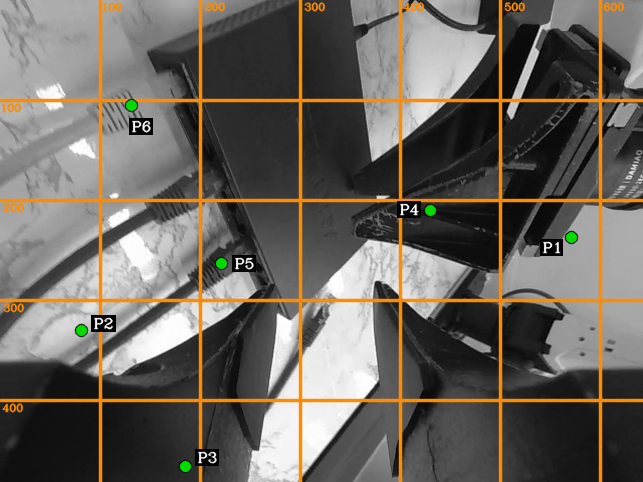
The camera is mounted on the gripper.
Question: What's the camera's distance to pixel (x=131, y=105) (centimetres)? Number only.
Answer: 13.9

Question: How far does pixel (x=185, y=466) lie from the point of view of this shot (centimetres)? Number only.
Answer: 6.2

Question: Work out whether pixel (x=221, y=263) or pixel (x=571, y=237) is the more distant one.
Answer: pixel (x=571, y=237)

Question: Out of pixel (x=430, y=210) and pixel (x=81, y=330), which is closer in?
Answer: pixel (x=81, y=330)

